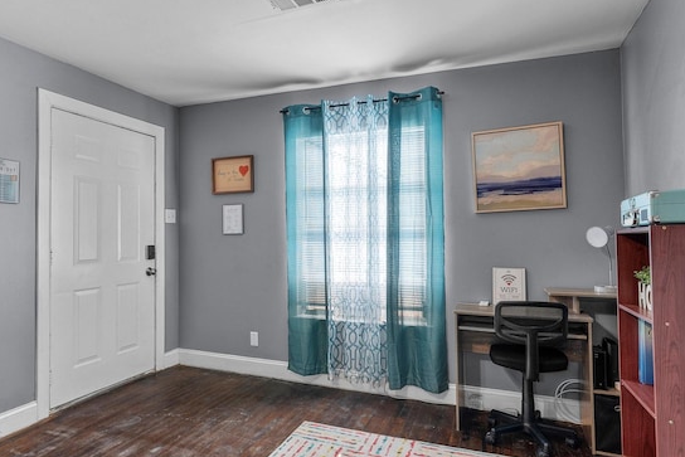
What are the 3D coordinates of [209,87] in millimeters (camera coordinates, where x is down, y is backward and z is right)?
(-1193, -3583, -1129)

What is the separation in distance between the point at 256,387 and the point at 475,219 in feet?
7.29

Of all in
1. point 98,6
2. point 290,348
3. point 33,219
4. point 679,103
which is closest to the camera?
point 679,103

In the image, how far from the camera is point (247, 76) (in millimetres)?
3355

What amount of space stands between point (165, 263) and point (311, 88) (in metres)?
2.08

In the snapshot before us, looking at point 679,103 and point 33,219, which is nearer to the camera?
point 679,103

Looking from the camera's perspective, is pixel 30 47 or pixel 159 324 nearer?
pixel 30 47

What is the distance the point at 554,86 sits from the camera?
2994mm

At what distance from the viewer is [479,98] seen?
3.15 metres

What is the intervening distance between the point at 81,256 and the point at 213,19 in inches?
77.4

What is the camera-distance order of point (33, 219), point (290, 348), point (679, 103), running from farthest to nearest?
point (290, 348) → point (33, 219) → point (679, 103)

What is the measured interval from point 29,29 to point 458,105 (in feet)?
9.37

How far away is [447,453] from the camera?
2.38m

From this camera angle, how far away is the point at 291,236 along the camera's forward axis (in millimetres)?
3534

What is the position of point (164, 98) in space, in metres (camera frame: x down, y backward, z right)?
(-1.18, -3.85, -1.63)

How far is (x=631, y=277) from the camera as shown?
177 cm

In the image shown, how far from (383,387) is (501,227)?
1.52 meters

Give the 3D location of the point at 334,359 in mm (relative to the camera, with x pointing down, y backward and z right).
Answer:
(1068, -3387, -68)

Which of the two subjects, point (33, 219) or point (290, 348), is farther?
point (290, 348)

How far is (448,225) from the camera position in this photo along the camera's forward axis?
319 centimetres

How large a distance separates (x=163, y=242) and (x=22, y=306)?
131 cm

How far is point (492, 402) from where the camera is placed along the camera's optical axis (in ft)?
9.89

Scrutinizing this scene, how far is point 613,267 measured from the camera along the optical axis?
2828mm
